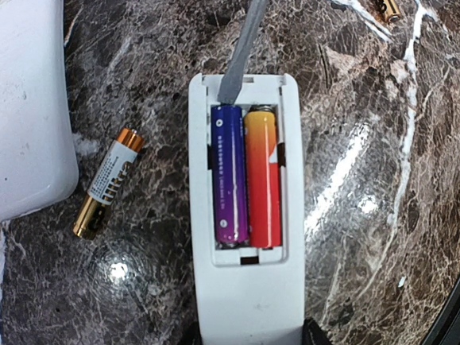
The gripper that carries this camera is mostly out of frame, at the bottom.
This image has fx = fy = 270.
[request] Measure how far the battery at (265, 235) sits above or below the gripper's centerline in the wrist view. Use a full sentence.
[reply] In the eye-in-hand camera, the up/down gap between the gripper's aim and the battery at (265, 235) is 0.040 metres up.
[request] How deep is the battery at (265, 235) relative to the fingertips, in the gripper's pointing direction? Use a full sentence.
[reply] For the fingertips to be even with the battery at (265, 235), the arm must advance 0.007 metres.
